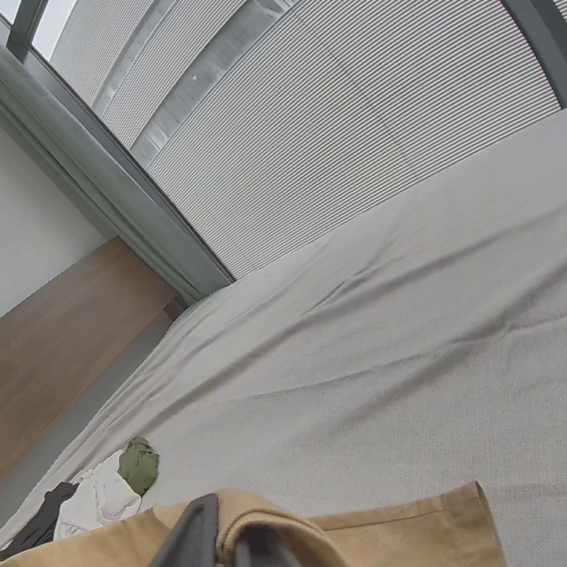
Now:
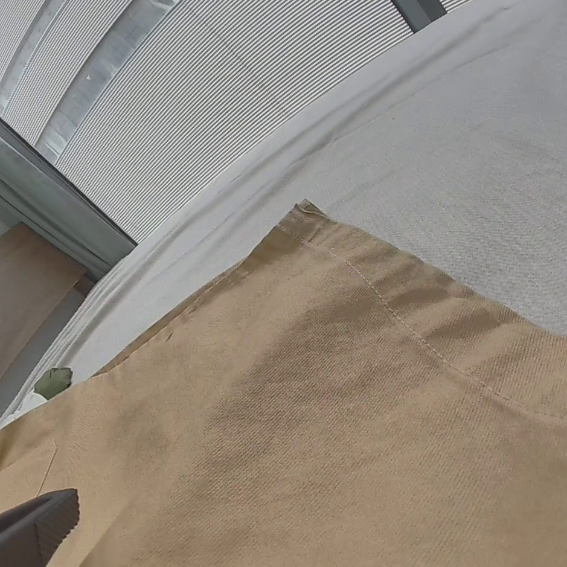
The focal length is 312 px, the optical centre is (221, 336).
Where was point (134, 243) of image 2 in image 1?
[228, 277]
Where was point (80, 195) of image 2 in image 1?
[181, 220]
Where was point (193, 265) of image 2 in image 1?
[316, 429]
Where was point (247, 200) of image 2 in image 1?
[388, 358]
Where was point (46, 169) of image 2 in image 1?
[150, 188]
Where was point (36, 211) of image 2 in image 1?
[135, 230]
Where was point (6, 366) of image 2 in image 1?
[86, 384]
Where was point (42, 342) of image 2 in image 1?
[124, 362]
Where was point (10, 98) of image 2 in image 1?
[119, 109]
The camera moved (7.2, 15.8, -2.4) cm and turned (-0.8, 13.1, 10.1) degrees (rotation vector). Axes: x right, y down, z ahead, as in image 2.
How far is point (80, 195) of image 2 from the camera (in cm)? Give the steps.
In image 1: (181, 220)
Lens distortion: too large to triangulate
Depth by eye: about 121.4 cm
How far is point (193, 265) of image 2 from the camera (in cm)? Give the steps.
In image 1: (316, 429)
Lens distortion: small
With the camera's turn undone = (316, 429) rotated by (0.8, -13.1, -10.1) degrees = (256, 409)
Disparity in y = 409 - 265 = 144 px
Pixels from centre = 409 - 336 = 73 px
Depth = (focal length * move down - pixels from centre * move ahead) / disparity = (312 * 15.8 - 73 * (-2.4)) / 144 = (4929.6 - (-175.2)) / 144 = 5104.8 / 144 = 35.5 cm
